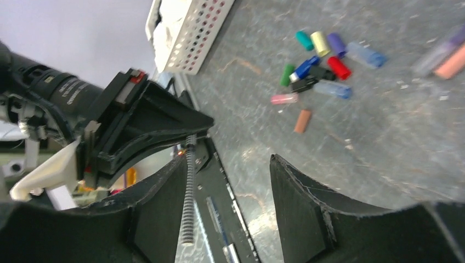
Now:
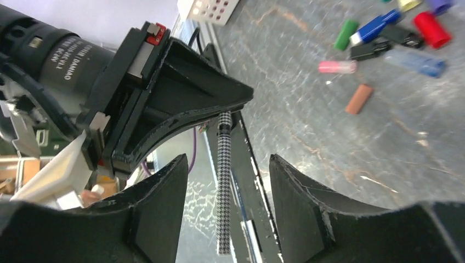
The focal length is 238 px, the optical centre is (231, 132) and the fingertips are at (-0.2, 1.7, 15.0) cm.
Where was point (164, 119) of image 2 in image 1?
[140, 134]
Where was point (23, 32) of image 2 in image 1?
[41, 73]
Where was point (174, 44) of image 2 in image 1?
[151, 84]
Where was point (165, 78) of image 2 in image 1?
[143, 108]
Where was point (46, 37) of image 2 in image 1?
[56, 76]
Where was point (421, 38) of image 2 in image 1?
[334, 73]
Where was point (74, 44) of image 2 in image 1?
[76, 82]
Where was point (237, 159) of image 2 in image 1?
[214, 188]
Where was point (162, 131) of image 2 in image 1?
[139, 143]
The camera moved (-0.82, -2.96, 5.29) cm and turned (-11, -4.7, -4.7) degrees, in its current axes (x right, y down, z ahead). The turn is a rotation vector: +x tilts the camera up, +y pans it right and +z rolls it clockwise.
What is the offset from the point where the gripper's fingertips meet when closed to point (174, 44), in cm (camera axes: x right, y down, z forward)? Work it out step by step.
Same point in image 1: (151, 84)
Lens distortion: too large to triangulate
Estimated depth ≈ 18.0 cm
Right of the camera = (x - centre x) · depth / focal length = (174 - 231) · 18.0 / 238 = -4.3 cm
Down from the camera = (y - centre y) · depth / focal length = (44 - 132) · 18.0 / 238 = -6.7 cm
Offset = (right, down, depth) - fingertips = (-4.3, -6.7, 18.0) - (-0.2, 1.7, 15.0) = (-4.1, -8.4, 3.0) cm
Between the fingers? no
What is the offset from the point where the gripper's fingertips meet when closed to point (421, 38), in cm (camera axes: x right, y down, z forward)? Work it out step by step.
Same point in image 1: (334, 73)
Lens distortion: small
Corrected for the turn = (334, 73) rotated by (11, 4.7, 4.7) degrees = (373, 28)
Disparity in x = 373 - 421 = -48 px
Pixels from centre = 373 - 231 = 142 px
Depth = (focal length · move right - pixels from centre · move ahead) / disparity = (238 · (-0.82) - 142 · 5.29) / (-48) = (-195.16 - 751.18) / (-48) = -946.34 / (-48) = 19.7 cm
Right of the camera ≈ 16.0 cm
Down from the camera ≈ -7.9 cm
Offset = (right, down, depth) - fingertips = (16.0, -7.9, 19.7) - (-0.2, 1.7, 15.0) = (16.2, -9.6, 4.7) cm
Between the fingers? no
